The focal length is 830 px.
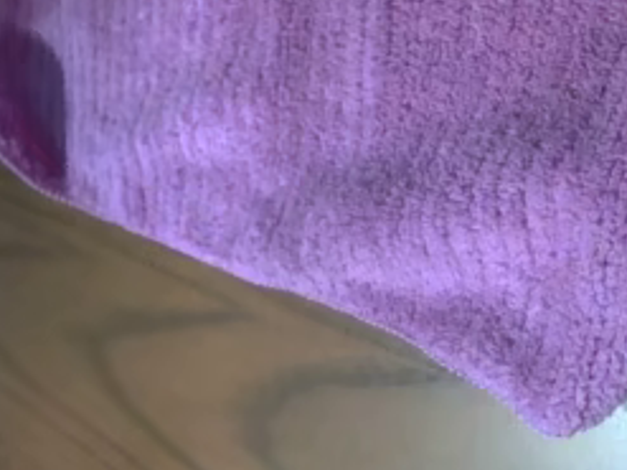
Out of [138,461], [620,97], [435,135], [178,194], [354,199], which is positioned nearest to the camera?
[620,97]

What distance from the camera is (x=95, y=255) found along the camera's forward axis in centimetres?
34.6

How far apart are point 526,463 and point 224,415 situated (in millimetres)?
126

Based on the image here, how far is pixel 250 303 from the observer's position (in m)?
0.29

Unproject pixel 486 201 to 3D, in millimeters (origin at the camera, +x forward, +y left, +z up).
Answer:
(205, -44, 8)

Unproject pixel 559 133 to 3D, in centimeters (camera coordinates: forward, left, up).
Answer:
(19.1, -5.9, 2.4)

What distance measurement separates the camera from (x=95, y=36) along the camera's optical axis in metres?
0.31

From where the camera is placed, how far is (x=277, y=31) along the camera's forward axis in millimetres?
247

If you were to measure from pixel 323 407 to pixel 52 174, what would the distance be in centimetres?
14.5

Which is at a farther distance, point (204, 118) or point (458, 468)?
point (204, 118)

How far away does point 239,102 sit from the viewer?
10.30 inches

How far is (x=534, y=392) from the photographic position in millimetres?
207

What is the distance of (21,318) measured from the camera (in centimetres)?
40.0

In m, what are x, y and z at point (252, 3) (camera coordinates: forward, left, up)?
(0.252, 0.017, 0.069)

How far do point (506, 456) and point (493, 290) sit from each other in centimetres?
4.8

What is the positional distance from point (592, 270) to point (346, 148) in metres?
0.08

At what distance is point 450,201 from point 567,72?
1.81 inches

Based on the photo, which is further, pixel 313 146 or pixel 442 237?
pixel 313 146

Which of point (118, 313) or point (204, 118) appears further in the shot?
point (118, 313)

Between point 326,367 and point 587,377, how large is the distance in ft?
0.31

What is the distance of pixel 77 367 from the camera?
0.37m

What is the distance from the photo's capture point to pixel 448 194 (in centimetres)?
21.3

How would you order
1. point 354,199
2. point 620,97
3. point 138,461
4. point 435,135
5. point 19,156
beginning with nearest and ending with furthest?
point 620,97 < point 435,135 < point 354,199 < point 19,156 < point 138,461
